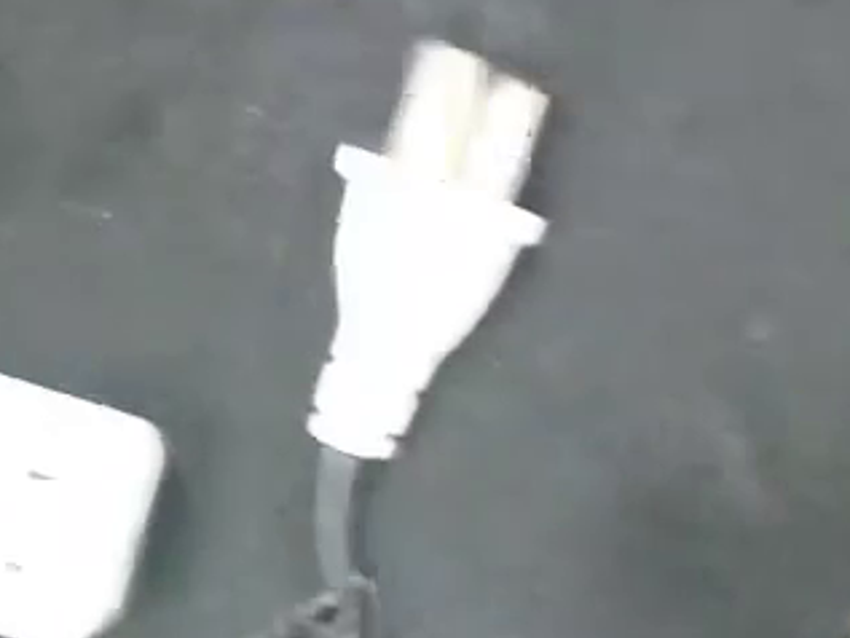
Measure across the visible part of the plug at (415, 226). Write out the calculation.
Actual size: about 4.6 cm
Edge pixels: (325, 359), (518, 78)
Size in the image = sqrt((518 - 325)^2 + (359 - 78)^2) = 341 px
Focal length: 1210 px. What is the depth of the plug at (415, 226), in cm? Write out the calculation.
Depth = focal length * actual size / size in the image = 1210 * 4.6 / 341 = 16.3 cm
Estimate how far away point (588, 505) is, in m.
0.170
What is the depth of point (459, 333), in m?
0.167
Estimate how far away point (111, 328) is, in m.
0.165
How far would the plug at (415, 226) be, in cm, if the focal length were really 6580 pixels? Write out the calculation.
Depth = focal length * actual size / size in the image = 6580 * 4.6 / 341 = 88.8 cm
